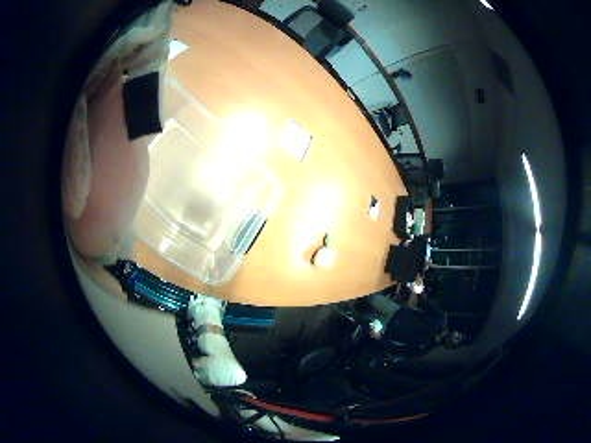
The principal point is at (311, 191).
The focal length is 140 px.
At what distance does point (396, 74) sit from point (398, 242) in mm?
2763

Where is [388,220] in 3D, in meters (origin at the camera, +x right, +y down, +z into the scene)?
(0.740, 0.301, 1.203)

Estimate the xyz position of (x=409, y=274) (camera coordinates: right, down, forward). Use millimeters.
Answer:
(827, 721, 893)

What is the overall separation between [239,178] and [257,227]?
0.204 metres

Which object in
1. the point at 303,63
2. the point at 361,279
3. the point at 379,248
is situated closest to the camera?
the point at 303,63

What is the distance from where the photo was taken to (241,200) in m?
0.379

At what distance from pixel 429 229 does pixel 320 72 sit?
372.5 cm

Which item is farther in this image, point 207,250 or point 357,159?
point 357,159

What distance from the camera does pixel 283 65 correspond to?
23.33 inches

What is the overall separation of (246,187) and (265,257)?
0.903ft

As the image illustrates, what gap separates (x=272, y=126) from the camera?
53.6 centimetres

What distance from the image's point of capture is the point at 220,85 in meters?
0.396

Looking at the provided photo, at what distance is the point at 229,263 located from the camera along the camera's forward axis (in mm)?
255

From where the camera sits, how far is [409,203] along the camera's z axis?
141.3 cm

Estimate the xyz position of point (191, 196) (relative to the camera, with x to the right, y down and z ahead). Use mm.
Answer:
(-367, 22, 333)

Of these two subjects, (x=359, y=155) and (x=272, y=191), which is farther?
(x=359, y=155)

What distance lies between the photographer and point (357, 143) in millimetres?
936

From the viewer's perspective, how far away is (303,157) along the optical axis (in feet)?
2.051

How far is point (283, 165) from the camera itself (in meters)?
0.555

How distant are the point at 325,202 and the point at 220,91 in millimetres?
682

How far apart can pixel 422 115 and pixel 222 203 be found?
11.335 ft

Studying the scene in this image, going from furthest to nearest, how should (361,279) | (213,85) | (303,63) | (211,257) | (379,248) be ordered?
1. (379,248)
2. (361,279)
3. (303,63)
4. (213,85)
5. (211,257)

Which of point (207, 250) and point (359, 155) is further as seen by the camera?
point (359, 155)
